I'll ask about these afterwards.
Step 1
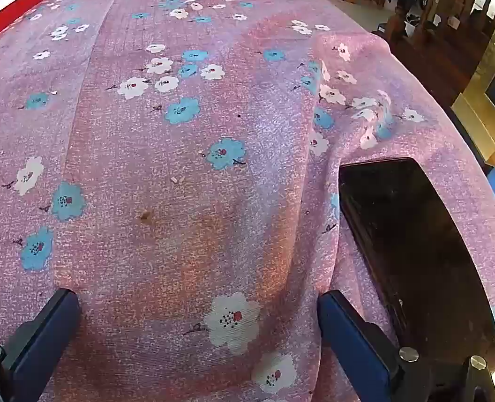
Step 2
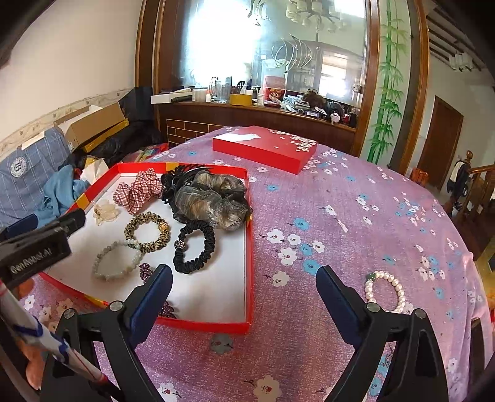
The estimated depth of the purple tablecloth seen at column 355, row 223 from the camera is 0.280 m.
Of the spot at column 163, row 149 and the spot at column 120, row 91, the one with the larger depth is the spot at column 120, row 91.
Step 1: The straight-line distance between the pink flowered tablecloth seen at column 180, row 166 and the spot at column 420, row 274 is 0.139 m.
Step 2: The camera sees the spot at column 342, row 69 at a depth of 0.615 m.
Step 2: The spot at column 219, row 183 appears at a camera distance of 0.240 m.
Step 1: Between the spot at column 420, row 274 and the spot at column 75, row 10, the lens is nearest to the spot at column 420, row 274.
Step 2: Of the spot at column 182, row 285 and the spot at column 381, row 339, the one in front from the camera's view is the spot at column 381, row 339.
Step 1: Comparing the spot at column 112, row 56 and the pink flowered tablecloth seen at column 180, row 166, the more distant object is the spot at column 112, row 56.
